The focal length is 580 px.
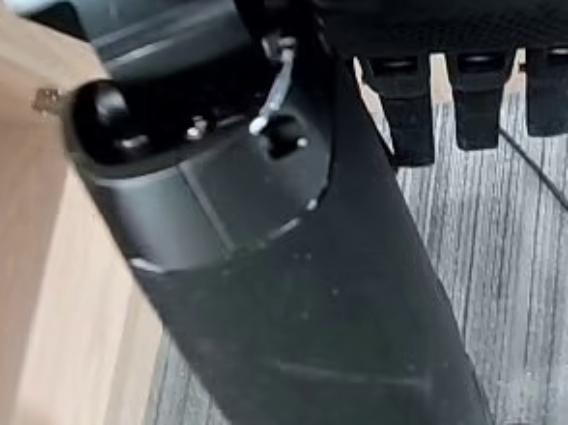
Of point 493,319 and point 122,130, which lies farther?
point 493,319

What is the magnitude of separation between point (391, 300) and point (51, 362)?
615 mm

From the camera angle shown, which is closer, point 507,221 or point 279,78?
point 279,78

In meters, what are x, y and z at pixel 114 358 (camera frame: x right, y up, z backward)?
(-0.156, -0.139, -0.603)

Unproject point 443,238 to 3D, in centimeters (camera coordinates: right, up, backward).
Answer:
(16.1, -2.7, -57.5)

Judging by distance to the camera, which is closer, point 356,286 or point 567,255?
point 356,286

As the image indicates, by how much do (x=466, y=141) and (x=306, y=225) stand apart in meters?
0.113

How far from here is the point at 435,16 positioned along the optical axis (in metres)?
0.064

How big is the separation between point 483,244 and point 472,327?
0.083 m

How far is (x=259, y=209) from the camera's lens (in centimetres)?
6.3

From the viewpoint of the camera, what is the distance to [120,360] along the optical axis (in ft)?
1.996

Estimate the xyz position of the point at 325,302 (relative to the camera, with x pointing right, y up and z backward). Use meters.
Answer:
(0.005, -0.010, -0.068)

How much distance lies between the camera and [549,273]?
52.7 cm

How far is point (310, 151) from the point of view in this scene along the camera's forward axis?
2.49 inches

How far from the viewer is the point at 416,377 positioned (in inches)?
2.90

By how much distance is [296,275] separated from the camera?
0.066 metres

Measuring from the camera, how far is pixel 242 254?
0.211ft

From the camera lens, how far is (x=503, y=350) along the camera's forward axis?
53.4cm

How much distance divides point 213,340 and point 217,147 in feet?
0.078

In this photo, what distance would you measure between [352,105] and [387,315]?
0.086 feet
